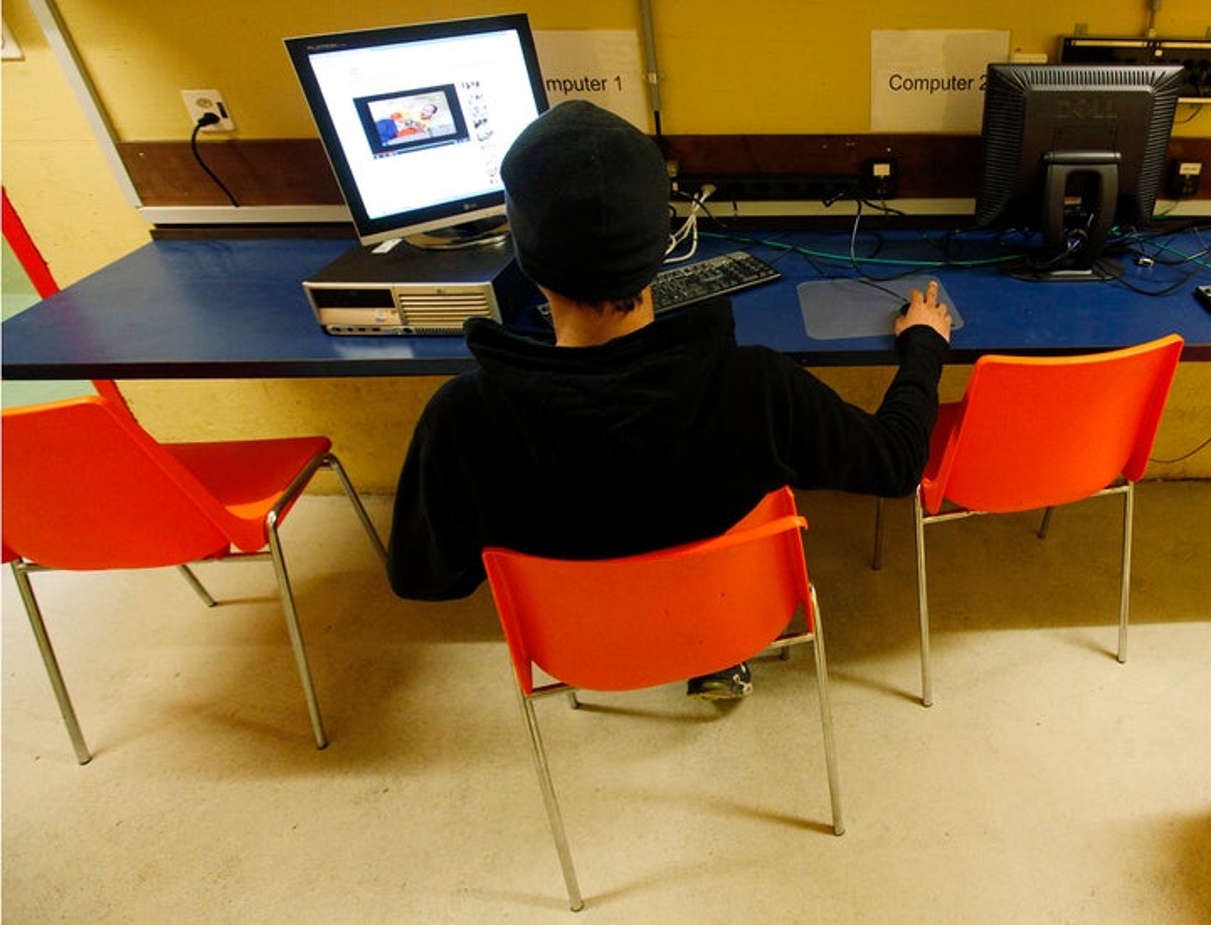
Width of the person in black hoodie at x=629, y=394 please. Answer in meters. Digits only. 0.566
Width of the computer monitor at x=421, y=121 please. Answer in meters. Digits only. 0.367
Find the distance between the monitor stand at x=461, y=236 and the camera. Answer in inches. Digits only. 62.5
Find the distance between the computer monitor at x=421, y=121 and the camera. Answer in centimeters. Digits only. 147.1
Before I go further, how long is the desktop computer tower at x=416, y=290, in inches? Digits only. 14.0
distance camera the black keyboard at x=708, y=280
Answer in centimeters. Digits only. 145.5
